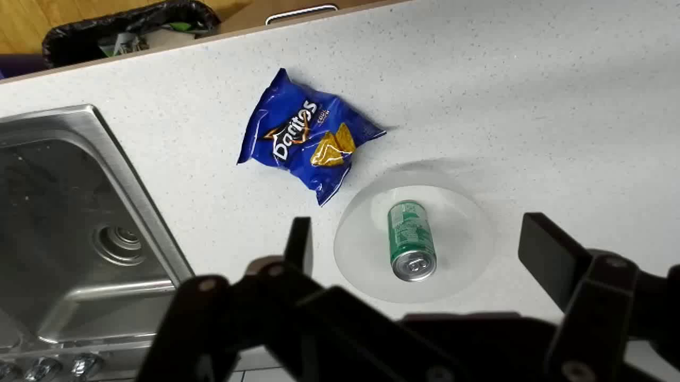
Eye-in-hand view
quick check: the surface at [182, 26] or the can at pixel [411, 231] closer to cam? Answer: can at pixel [411, 231]
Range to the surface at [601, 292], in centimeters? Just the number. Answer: 9.1
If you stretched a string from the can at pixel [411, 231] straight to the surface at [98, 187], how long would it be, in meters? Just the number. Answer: 0.588
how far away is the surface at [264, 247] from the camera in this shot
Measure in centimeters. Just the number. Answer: 61.0
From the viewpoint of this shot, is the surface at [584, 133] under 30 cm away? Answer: no
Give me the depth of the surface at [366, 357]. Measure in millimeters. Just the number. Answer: 76
